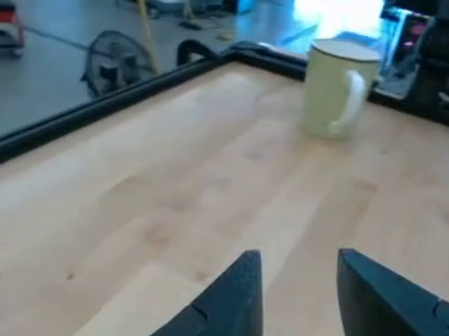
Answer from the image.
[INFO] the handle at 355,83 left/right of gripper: right
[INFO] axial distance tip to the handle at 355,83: 0.43 m
